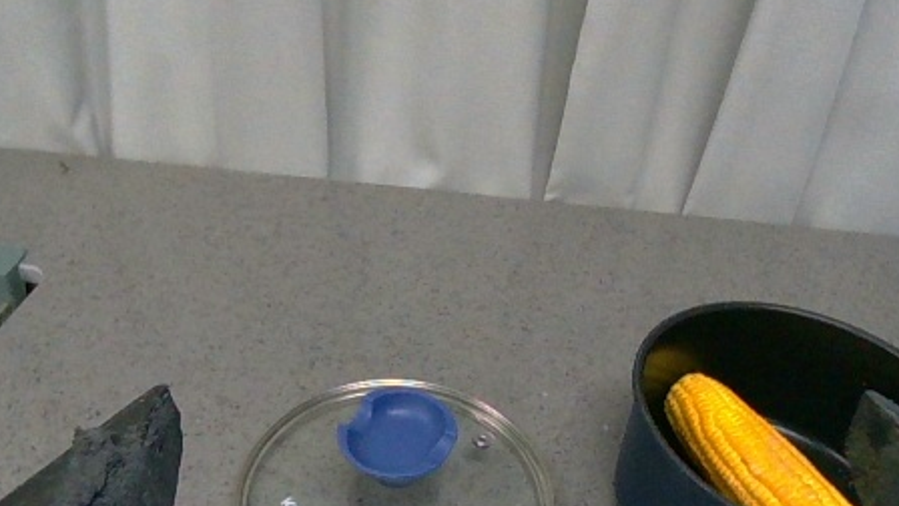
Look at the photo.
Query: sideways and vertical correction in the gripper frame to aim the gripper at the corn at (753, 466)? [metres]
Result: 0.144 metres right and 0.208 metres down.
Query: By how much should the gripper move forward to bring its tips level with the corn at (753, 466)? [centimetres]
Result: 20.7 centimetres.
